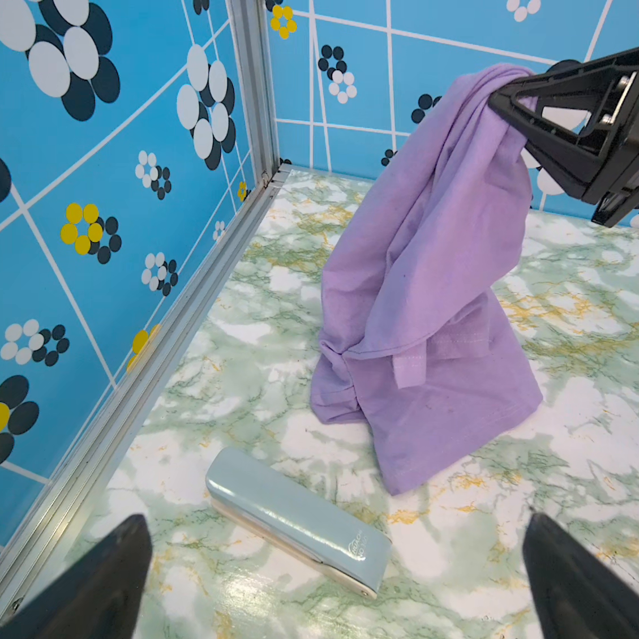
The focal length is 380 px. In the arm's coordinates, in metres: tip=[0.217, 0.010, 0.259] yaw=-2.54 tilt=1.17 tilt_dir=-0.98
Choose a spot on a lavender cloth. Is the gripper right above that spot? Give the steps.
Lavender cloth: pixel (421, 369)
Spot straight below the gripper: (318, 620)
Error right in the picture ≈ 0.081 m
Error up in the picture ≈ 0.146 m
Picture right, in the arm's axes = (cos(yaw), sin(yaw)) = (cos(-2.54), sin(-2.54)) = (-0.824, -0.566)
Picture up, in the arm's axes = (-sin(yaw), cos(yaw)) = (0.566, -0.824)
Move = error right × picture right + error up × picture up = 0.081 × (-0.824, -0.566) + 0.146 × (0.566, -0.824) = (0.016, -0.166) m
Target = tip + move = (0.217, 0.010) + (0.016, -0.166) = (0.233, -0.156) m
Length of the move = √(0.016² + (-0.166)²) = 0.167 m
Lined up (within 0.02 m)? 0.167 ≥ 0.02, so no
